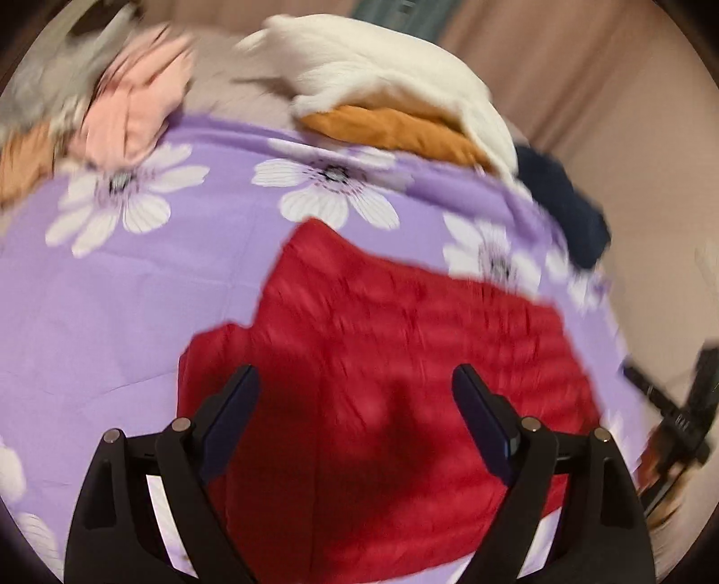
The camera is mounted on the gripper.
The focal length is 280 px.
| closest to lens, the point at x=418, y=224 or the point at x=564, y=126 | point at x=418, y=224 |
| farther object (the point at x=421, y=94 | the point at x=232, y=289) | point at x=421, y=94 |
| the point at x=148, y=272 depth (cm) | 20.7 |
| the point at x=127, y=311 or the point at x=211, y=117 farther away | point at x=211, y=117 |
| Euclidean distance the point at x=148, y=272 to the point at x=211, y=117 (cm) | 29.3 |
